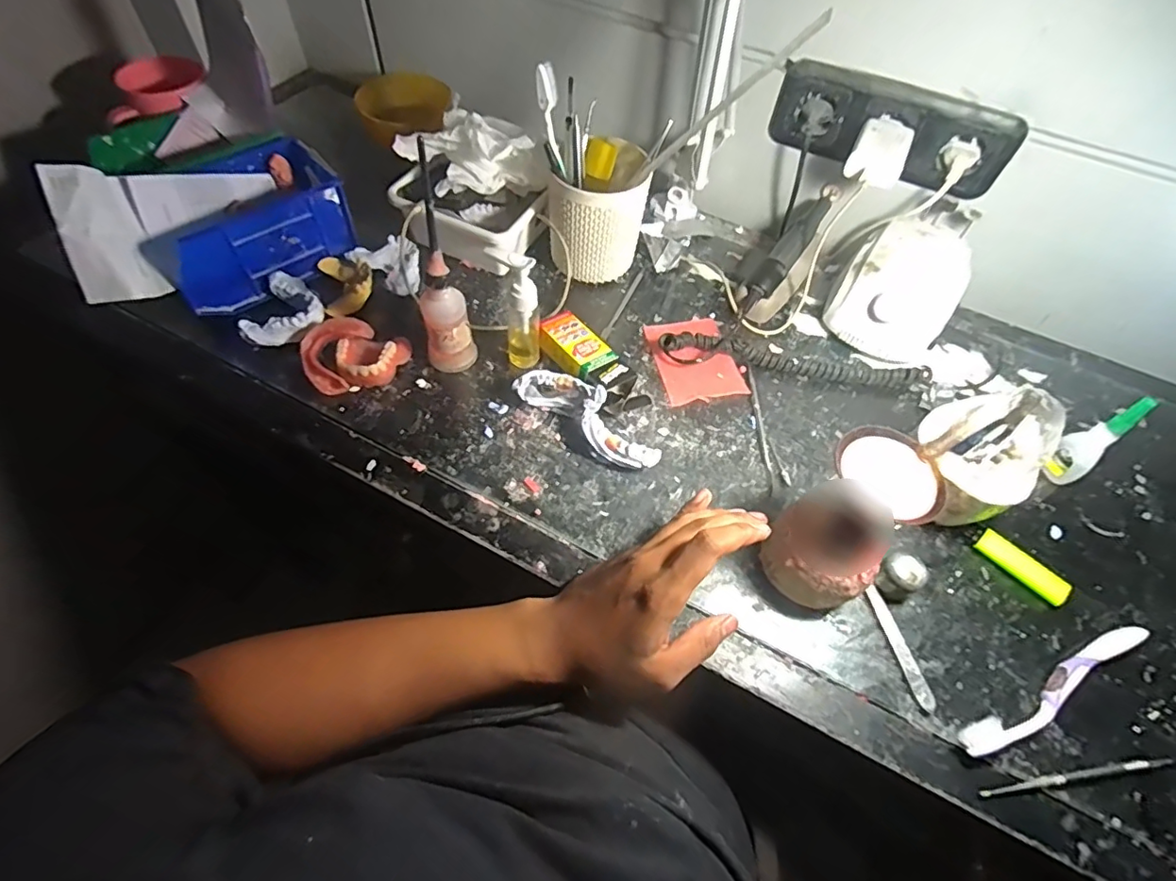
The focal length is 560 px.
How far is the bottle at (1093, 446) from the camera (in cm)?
46.0
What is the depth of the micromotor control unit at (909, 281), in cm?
56.1
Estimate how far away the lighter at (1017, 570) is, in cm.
44.0
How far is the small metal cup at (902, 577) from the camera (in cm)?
42.1
